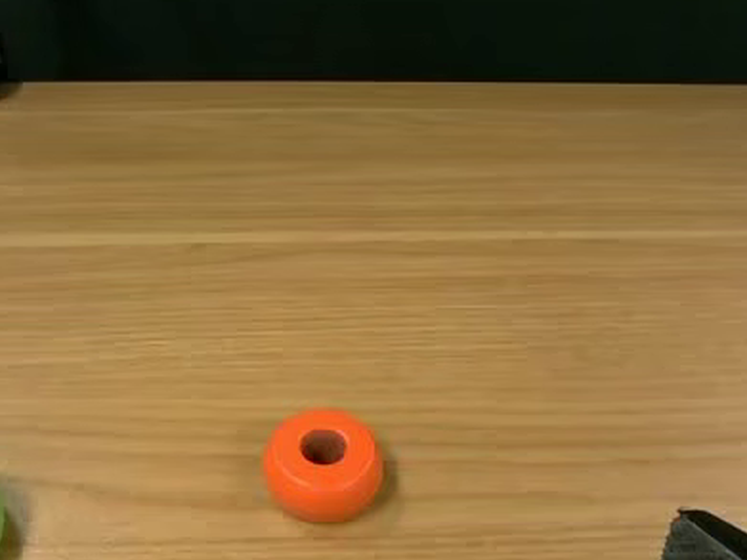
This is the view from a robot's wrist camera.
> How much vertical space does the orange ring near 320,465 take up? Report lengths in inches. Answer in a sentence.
It stands 0.9 inches high.
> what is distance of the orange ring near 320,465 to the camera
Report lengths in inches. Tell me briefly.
Somewhere near 10.3 inches.
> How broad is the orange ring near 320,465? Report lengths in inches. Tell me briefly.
Somewhere near 1.6 inches.
